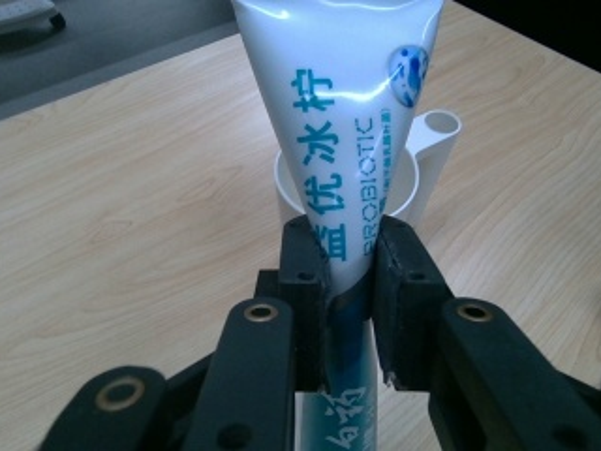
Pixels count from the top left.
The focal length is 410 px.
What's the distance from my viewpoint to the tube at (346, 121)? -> About 78 mm
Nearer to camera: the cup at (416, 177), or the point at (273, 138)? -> The cup at (416, 177)
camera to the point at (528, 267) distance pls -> About 288 mm
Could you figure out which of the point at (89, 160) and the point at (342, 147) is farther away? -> The point at (89, 160)
